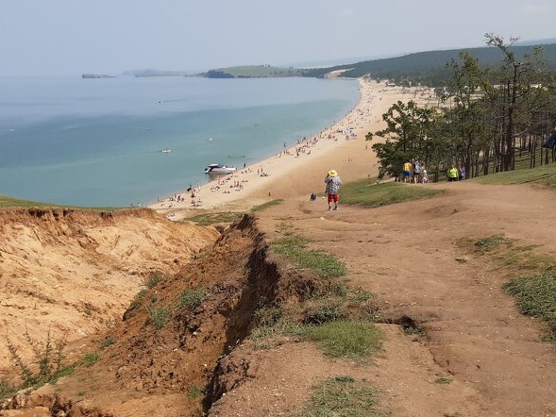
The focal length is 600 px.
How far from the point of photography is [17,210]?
2220 cm

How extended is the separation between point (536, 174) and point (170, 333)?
64.7 feet

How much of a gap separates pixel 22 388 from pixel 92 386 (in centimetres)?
284

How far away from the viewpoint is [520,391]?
7521 millimetres

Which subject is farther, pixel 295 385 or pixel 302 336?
pixel 302 336

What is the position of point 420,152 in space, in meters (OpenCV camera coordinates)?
(11.31, -4.44, 49.10)

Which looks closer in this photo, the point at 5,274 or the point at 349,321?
the point at 349,321

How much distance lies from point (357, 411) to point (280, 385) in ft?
3.94

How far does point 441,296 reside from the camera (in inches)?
435

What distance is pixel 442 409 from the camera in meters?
7.14

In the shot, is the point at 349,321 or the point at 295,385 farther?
the point at 349,321

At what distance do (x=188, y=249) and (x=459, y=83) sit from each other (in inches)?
1110

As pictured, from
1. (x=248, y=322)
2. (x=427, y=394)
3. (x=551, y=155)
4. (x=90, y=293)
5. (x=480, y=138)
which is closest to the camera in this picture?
(x=427, y=394)

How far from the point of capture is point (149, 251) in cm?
2538

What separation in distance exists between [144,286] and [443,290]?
1400 centimetres

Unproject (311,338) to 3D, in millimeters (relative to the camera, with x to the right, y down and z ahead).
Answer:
(518, 2035, 9352)

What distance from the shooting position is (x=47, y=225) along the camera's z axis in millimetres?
22693

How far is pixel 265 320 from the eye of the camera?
1103 centimetres

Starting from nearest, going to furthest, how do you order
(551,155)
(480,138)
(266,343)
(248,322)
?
1. (266,343)
2. (248,322)
3. (480,138)
4. (551,155)

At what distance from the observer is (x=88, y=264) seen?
2250cm

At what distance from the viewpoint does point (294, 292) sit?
38.6ft

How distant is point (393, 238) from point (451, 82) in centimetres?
3930

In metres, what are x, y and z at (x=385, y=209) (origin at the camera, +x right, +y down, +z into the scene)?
(4.11, 0.08, 23.48)
